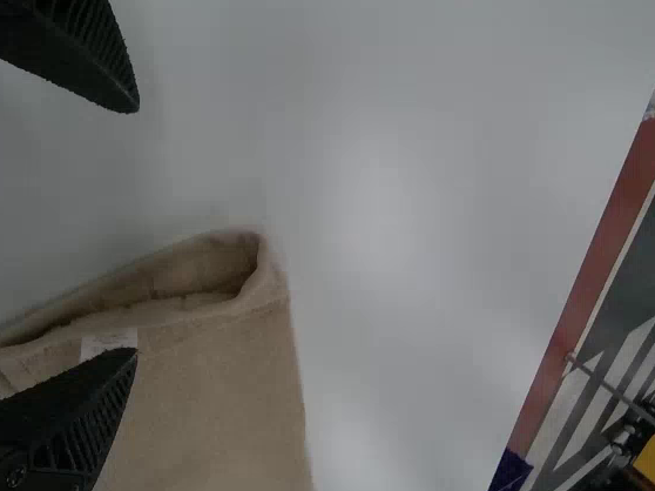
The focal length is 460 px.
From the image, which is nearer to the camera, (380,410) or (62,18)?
(62,18)

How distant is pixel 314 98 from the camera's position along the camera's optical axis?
26.2 centimetres

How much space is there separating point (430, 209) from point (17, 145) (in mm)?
279

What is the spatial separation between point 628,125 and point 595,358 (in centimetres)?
415.8

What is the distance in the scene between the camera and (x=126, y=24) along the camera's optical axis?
194mm

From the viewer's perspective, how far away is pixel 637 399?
5765 mm

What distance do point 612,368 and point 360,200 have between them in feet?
16.391

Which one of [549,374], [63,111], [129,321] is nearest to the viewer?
[63,111]

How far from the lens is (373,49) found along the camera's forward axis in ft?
0.873

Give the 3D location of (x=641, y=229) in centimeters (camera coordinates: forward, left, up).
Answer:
(302.8, -206.6, 10.5)

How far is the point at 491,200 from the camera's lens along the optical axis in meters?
0.408

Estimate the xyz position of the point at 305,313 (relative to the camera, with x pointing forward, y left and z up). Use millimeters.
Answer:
(355, 17, -51)

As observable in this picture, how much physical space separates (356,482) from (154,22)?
0.539 meters

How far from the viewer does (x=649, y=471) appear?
239.53 inches

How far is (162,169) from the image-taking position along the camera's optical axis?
9.28 inches

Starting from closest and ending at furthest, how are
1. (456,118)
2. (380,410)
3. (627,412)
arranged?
(456,118) < (380,410) < (627,412)

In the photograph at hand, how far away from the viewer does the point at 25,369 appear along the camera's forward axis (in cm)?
23.7

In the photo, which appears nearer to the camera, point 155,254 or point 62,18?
point 62,18

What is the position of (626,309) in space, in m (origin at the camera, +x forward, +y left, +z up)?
(3.721, -2.401, -0.514)

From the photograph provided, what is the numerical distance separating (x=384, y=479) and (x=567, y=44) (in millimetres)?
538

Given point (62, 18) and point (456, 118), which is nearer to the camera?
point (62, 18)

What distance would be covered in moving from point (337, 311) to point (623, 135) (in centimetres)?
36.1

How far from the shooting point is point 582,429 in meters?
4.987
